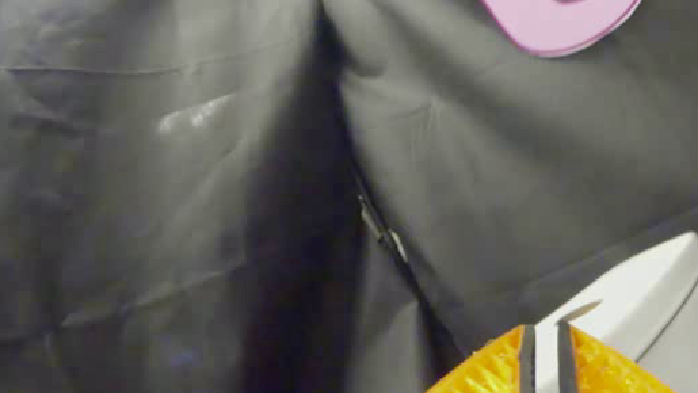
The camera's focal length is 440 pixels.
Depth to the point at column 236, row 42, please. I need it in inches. 29.5 inches
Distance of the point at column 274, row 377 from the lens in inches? 20.9 inches
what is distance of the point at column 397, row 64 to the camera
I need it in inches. 30.5 inches
